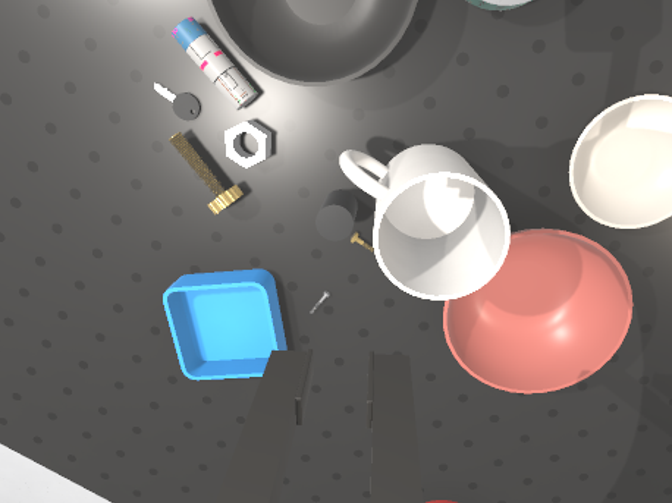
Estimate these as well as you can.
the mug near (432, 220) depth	37.6 centimeters
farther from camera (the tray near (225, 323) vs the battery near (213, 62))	the tray
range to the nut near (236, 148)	36.5 centimeters
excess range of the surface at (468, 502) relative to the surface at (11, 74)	12.1 centimeters
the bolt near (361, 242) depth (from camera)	38.8 centimeters
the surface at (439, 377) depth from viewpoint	43.9 centimeters
